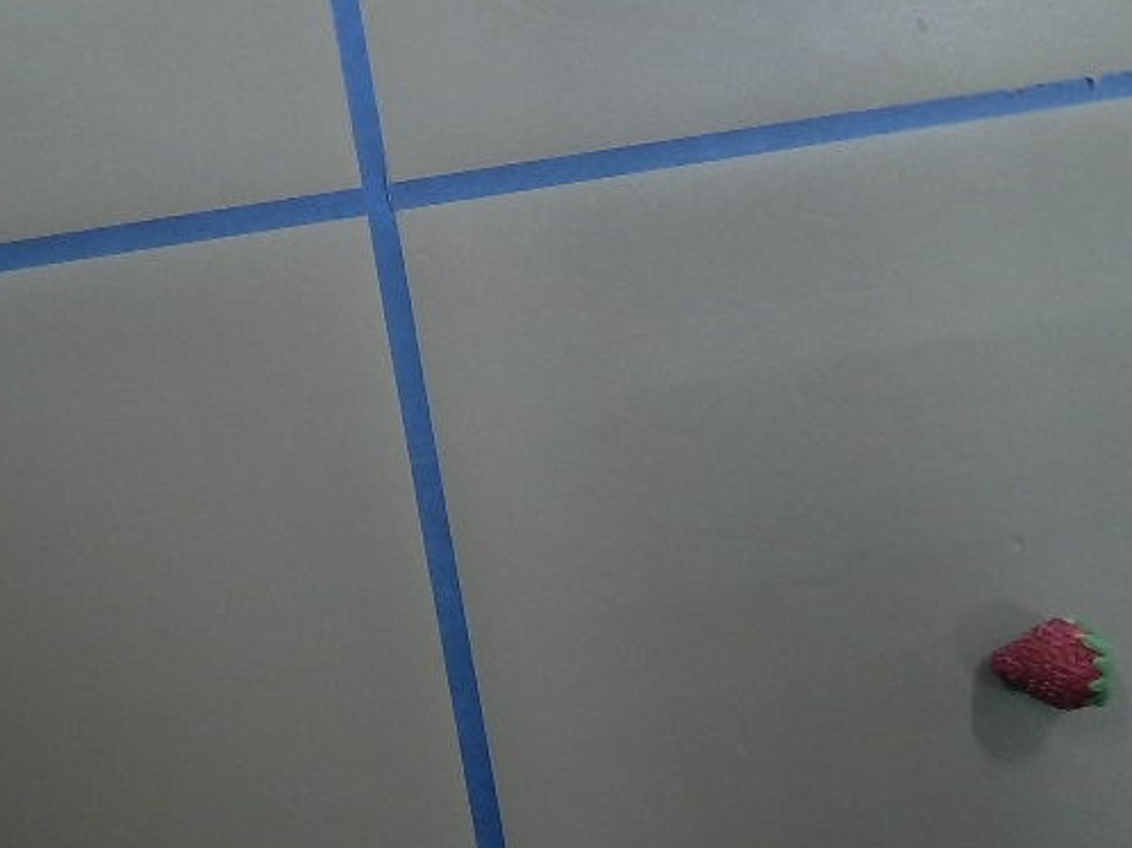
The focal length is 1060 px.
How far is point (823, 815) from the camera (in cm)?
37.5
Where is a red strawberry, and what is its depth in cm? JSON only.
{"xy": [1058, 662], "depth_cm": 35.4}
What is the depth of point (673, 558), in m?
0.37
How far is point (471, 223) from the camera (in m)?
0.37
